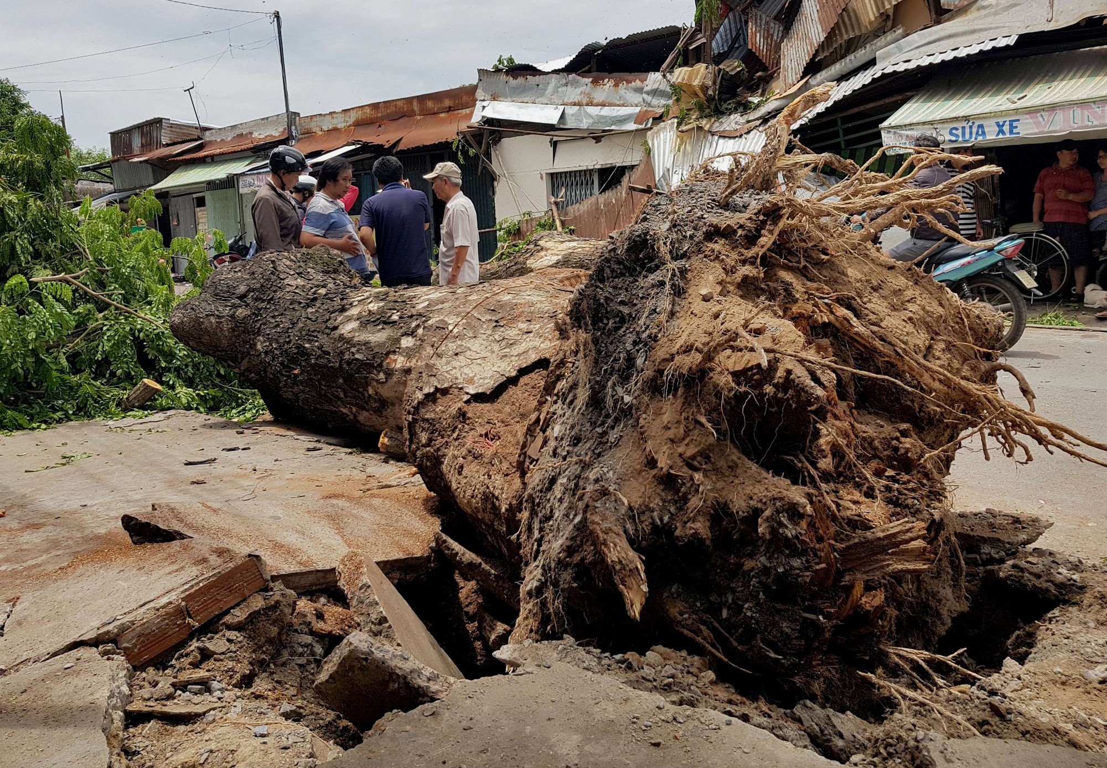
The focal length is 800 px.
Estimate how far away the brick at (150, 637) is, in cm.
262.3
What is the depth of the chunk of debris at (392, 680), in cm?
213.5
